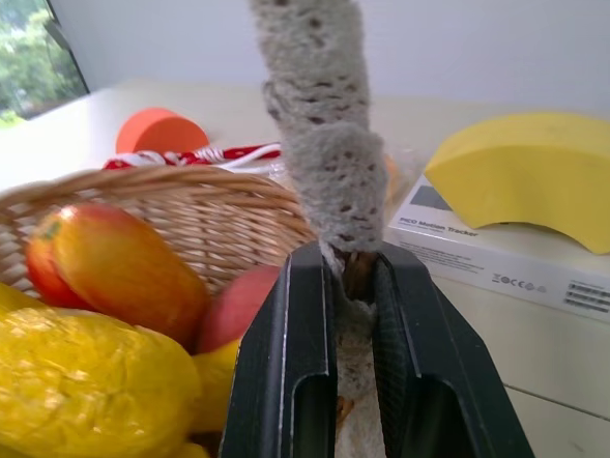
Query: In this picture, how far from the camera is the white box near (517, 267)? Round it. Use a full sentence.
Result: The range from the camera to the white box near (517, 267) is 0.25 meters.
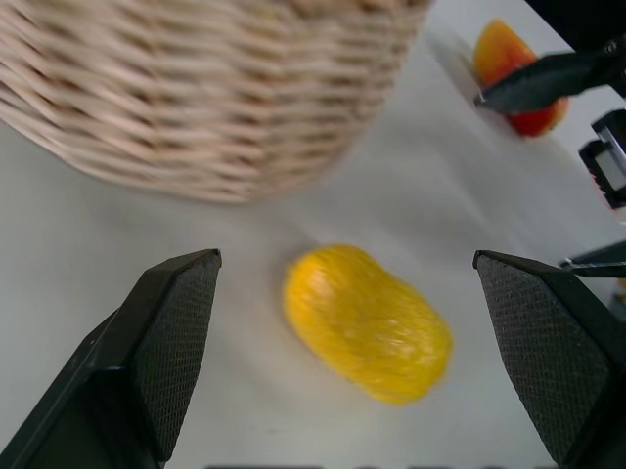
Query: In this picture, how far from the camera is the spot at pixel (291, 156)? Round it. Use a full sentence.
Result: The range from the camera to the spot at pixel (291, 156) is 0.16 meters.
